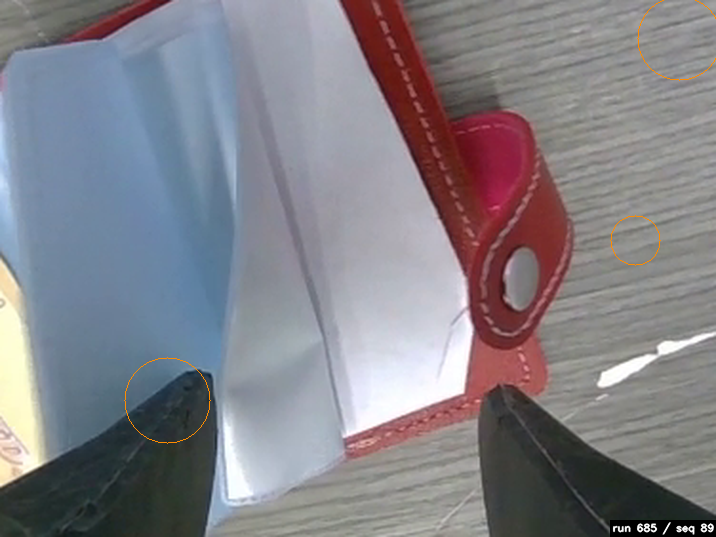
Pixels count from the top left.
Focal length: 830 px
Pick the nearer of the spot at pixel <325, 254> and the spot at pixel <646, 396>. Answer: spot at pixel <325, 254>
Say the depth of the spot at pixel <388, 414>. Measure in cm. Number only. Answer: 17.3
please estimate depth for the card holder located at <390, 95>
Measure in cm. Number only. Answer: 14.3
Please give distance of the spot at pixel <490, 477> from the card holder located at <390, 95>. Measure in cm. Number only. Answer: 6.7
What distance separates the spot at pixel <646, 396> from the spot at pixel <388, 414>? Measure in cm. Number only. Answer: 5.9
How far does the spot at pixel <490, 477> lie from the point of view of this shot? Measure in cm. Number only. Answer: 13.6
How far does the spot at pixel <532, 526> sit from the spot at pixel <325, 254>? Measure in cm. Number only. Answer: 6.7
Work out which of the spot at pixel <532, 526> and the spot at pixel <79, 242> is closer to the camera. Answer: spot at pixel <532, 526>
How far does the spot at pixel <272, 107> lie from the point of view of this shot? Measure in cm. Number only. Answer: 14.0
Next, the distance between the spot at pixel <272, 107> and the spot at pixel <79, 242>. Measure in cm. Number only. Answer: 3.9
